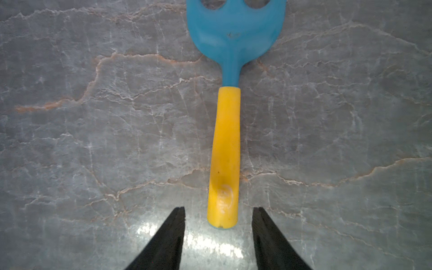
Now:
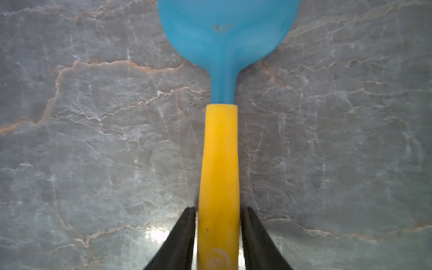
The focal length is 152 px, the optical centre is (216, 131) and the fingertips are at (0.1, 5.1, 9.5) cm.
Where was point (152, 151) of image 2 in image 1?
[174, 124]
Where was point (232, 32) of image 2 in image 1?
[240, 38]
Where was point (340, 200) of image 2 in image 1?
[309, 159]
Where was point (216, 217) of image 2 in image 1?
[225, 163]
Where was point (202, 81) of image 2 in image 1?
[214, 72]
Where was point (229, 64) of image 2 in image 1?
[236, 60]
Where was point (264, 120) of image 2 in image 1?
[258, 102]
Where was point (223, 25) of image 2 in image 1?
[233, 33]
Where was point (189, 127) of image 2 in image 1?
[203, 106]
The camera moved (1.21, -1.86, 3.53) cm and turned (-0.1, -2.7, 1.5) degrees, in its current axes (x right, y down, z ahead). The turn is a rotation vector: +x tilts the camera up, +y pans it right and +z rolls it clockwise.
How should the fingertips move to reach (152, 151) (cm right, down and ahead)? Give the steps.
Match in image 1: (174, 124)
Lens distortion: small
Corrected for the turn = (174, 124) rotated by (0.1, 2.7, -1.5) degrees = (181, 125)
Disparity in x = 181 - 152 = 29 px
Pixels from centre = 181 - 216 = -35 px
Depth = (focal length * move right - pixels from centre * move ahead) / disparity = (152 * 1.21 - (-35) * 3.53) / 29 = (183.92 - (-123.55)) / 29 = 307.47 / 29 = 10.6 cm
Right of the camera = (x - centre x) * depth / focal length = (152 - 216) * 10.6 / 152 = -4.5 cm
Down from the camera = (y - centre y) * depth / focal length = (151 - 131) * 10.6 / 152 = 1.4 cm
Offset = (right, down, depth) - fingertips = (-4.5, 1.4, 10.6) - (0.1, 5.1, 9.5) = (-4.6, -3.7, 1.1) cm
Would the fingertips close on that exact spot? no
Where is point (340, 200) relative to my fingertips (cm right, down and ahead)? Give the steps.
Match in image 1: (309, 159)
Lens distortion: small
Corrected for the turn = (309, 159) rotated by (0.1, 2.7, -1.5) degrees = (320, 157)
Disparity in y = 157 - 200 = -43 px
Pixels from centre = 157 - 131 = 26 px
Depth = (focal length * move down - pixels from centre * move ahead) / disparity = (152 * (-1.86) - 26 * 3.53) / (-43) = (-282.72 - 91.78) / (-43) = -374.5 / (-43) = 8.7 cm
Right of the camera: about 7.1 cm
Down from the camera: about 3.7 cm
Offset = (right, down, depth) - fingertips = (7.1, 3.7, 8.7) - (0.1, 5.1, 9.5) = (7.0, -1.4, -0.8) cm
Would the fingertips close on that exact spot? no
